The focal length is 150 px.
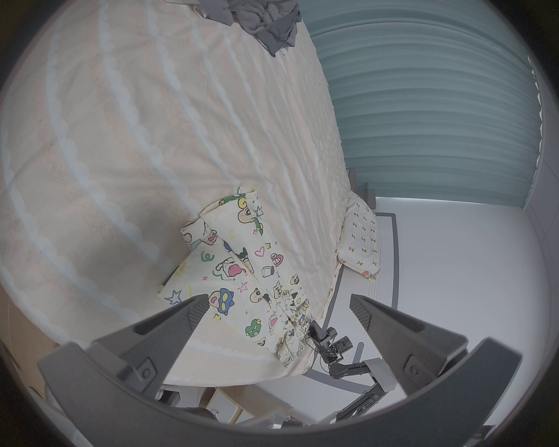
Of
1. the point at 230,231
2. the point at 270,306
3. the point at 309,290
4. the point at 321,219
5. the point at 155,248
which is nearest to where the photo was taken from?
the point at 155,248

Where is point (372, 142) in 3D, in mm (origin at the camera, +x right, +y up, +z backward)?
(876, 760, -1160)

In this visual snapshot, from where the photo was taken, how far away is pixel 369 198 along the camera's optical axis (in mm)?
1425

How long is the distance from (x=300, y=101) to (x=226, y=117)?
0.358 metres

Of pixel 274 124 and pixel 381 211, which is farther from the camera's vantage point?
pixel 381 211

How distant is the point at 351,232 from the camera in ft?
3.209

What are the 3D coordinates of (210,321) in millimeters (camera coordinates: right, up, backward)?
(-110, -157, -203)

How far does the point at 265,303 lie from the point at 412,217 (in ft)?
5.252

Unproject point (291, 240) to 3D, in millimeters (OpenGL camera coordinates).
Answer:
(33, -46, -404)

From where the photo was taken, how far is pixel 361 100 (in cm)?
93.4

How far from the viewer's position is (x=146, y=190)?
131mm

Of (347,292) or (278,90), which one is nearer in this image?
(278,90)

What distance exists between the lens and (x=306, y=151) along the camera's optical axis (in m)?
0.463

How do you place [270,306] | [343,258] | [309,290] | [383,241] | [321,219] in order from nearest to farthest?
[270,306] → [309,290] → [321,219] → [343,258] → [383,241]

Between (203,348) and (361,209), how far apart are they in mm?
1276

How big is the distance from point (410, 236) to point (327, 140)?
3.656 ft

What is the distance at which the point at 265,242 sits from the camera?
0.954ft

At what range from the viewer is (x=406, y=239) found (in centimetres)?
104.5

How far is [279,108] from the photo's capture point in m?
0.329

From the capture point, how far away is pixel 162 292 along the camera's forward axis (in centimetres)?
13.7

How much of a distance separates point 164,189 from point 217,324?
22.2 centimetres

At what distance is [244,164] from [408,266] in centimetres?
129.3

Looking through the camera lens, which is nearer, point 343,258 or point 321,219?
point 321,219
